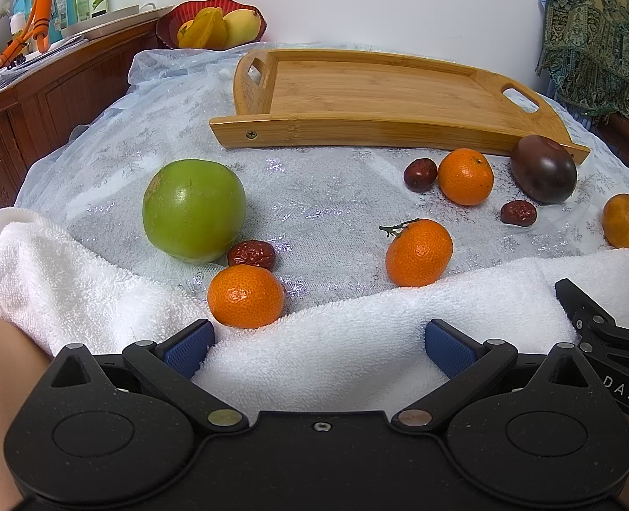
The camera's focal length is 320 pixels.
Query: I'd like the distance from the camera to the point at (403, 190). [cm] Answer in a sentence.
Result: Seen from the camera, the point at (403, 190) lies at a depth of 22.4 centimeters.
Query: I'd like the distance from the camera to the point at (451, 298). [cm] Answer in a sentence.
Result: Seen from the camera, the point at (451, 298) lies at a depth of 15.0 centimeters.
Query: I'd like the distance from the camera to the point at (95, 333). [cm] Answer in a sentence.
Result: Seen from the camera, the point at (95, 333) lies at a depth of 12.9 centimeters.
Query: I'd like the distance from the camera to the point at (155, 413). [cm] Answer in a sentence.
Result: Seen from the camera, the point at (155, 413) lies at a depth of 5.7 centimeters.
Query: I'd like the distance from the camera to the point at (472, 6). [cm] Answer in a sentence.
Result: Seen from the camera, the point at (472, 6) lies at a depth of 53.7 centimeters.
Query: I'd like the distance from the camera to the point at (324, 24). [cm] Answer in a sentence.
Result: Seen from the camera, the point at (324, 24) lies at a depth of 61.4 centimeters.
